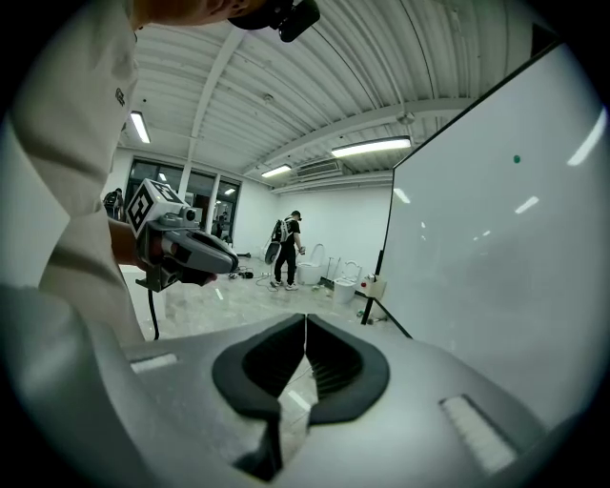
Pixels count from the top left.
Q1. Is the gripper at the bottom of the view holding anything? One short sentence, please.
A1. No, its black jaws don't appear to be holding anything.

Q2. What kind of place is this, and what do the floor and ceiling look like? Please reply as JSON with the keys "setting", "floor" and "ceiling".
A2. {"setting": "indoor room with white walls", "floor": "pale and shiny", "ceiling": "white and ridged, with beams and long lights"}

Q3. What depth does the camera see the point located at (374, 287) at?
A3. Roughly 0.76 m from the viewpoint.

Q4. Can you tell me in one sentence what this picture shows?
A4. A fisheye view over a gripper's black jaws shows a bright white room with a large whiteboard on the right, someone in light clothing holding a second device on the left, and a person in dark clothes with a backpack standing near white toilets in the background.

